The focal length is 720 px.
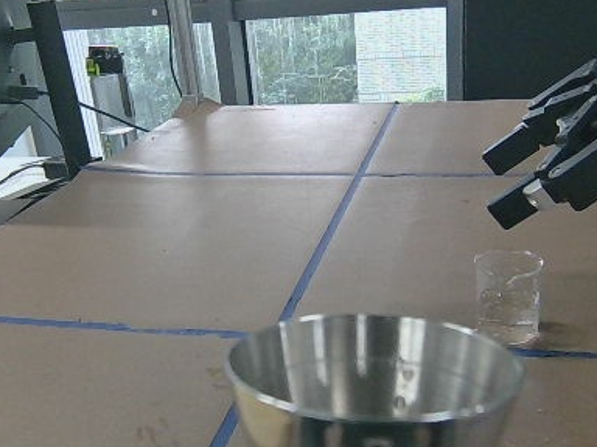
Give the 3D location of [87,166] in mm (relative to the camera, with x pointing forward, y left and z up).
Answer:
(1070, 310, 84)

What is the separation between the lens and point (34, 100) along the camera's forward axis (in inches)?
45.23

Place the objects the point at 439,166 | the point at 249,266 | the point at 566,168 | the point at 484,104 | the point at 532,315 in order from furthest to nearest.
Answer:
the point at 484,104 → the point at 439,166 → the point at 249,266 → the point at 532,315 → the point at 566,168

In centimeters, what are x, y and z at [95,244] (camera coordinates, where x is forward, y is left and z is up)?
(78.9, 22.1, -2.3)

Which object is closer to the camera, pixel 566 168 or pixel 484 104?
pixel 566 168

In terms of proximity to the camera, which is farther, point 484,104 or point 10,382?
point 484,104

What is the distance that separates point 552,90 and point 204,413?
13.87 inches

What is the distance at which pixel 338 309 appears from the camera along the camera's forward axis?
61.1cm

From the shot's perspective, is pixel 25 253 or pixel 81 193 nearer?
pixel 25 253

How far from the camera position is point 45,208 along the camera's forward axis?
91.0cm

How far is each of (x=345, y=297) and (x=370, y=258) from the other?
0.266ft

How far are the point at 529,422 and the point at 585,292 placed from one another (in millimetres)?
189

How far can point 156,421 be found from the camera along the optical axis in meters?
0.49

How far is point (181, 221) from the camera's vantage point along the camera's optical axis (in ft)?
2.73

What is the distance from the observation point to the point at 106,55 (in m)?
1.28

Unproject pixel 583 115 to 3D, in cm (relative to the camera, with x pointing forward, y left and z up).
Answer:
(47.1, -18.6, 7.1)

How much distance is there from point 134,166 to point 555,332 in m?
0.68

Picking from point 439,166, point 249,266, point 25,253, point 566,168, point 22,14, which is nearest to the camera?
point 566,168

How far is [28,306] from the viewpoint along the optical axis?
66.3 centimetres

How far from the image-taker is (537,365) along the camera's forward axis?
0.51 meters

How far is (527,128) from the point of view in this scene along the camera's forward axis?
0.56m

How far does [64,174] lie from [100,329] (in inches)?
29.44

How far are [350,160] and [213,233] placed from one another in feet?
0.92
